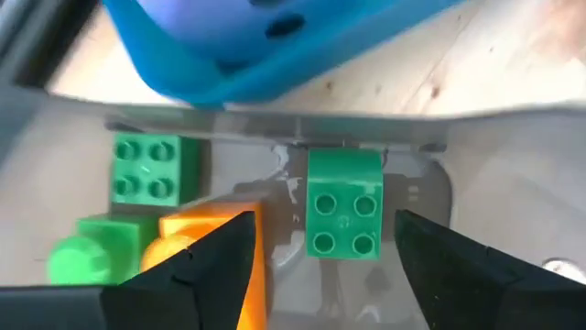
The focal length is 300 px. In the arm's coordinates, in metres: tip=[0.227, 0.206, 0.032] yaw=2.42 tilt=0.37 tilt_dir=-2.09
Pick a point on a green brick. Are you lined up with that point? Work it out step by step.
Green brick: at (343, 215)
Going straight down, the gripper lands at: (322, 215)
Offset right in the image ≈ 0.008 m
Offset up in the image ≈ -0.001 m
Image right, in the arm's axes = (cos(yaw), sin(yaw)) = (cos(2.42), sin(2.42)) = (-0.751, 0.661)
Image up, in the arm's axes = (-sin(yaw), cos(yaw)) = (-0.661, -0.751)
Move = offset right × image right + offset up × image up = 0.008 × (-0.751, 0.661) + (-0.001) × (-0.661, -0.751) = (-0.005, 0.006) m
New position = tip + move = (0.227, 0.206) + (-0.005, 0.006) = (0.222, 0.212) m
Distance to move = √((-0.005)² + 0.006²) = 0.008 m
Lined up (within 0.02 m)? 0.008 < 0.02, so yes
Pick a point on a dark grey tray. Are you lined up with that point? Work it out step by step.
Dark grey tray: at (417, 194)
Going straight down, the gripper lands at: (322, 215)
Offset right in the image ≈ 0.045 m
Offset up in the image ≈ 0.006 m
Image right, in the arm's axes = (cos(yaw), sin(yaw)) = (cos(2.42), sin(2.42)) = (-0.751, 0.661)
Image up, in the arm's axes = (-sin(yaw), cos(yaw)) = (-0.661, -0.751)
Move = offset right × image right + offset up × image up = 0.045 × (-0.751, 0.661) + 0.006 × (-0.661, -0.751) = (-0.038, 0.025) m
New position = tip + move = (0.227, 0.206) + (-0.038, 0.025) = (0.189, 0.231) m
Distance to move = √((-0.038)² + 0.025²) = 0.045 m
Lined up (within 0.02 m)? 0.045 ≥ 0.02, so no
